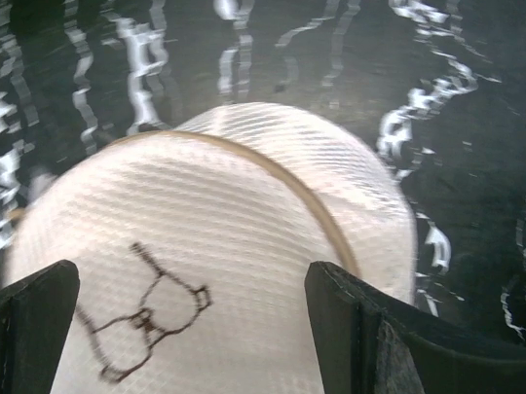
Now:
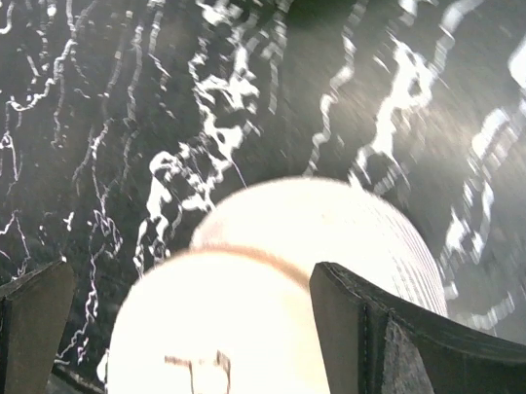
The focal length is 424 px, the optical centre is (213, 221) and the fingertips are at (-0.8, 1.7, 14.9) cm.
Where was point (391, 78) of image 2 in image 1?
[124, 54]
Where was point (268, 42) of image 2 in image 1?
[2, 60]
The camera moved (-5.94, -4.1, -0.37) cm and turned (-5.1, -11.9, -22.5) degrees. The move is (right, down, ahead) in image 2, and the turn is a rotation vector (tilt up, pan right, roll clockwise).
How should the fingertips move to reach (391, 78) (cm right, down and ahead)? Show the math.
Same point in image 1: (124, 54)
Lens distortion: small
With the camera's turn undone = (124, 54) rotated by (5.1, 11.9, 22.5) degrees = (290, 5)
Parallax in x = 290 - 391 = -101 px
Pixels from centre = 290 - 213 = 77 px
Depth = (focal length · move right - pixels from centre · move ahead) / parallax = (424 · (-5.94) - 77 · (-0.37)) / (-101) = (-2518.56 - (-28.49)) / (-101) = -2490.07 / (-101) = 24.7 cm
Right of the camera = (x - centre x) · depth / focal length = (391 - 213) · 24.7 / 424 = 10.4 cm
Down from the camera = (y - centre y) · depth / focal length = (78 - 221) · 24.7 / 424 = -8.3 cm
Offset = (right, down, depth) - fingertips = (10.4, -8.3, 24.7) - (-0.8, 1.7, 14.9) = (11.2, -10.0, 9.8) cm
Between the fingers? no
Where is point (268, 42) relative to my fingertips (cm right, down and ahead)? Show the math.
Same point in image 1: (2, 60)
Lens distortion: small
With the camera's turn undone = (2, 60) rotated by (5.1, 11.9, 22.5) degrees = (175, -24)
Parallax in x = 175 - 268 = -93 px
Pixels from centre = 175 - 213 = -38 px
Depth = (focal length · move right - pixels from centre · move ahead) / parallax = (424 · (-5.94) - (-38) · (-0.37)) / (-93) = (-2518.56 - 14.06) / (-93) = -2532.62 / (-93) = 27.2 cm
Right of the camera = (x - centre x) · depth / focal length = (268 - 213) · 27.2 / 424 = 3.5 cm
Down from the camera = (y - centre y) · depth / focal length = (42 - 221) · 27.2 / 424 = -11.5 cm
Offset = (right, down, depth) - fingertips = (3.5, -11.5, 27.2) - (-0.8, 1.7, 14.9) = (4.3, -13.2, 12.3) cm
Between the fingers? no
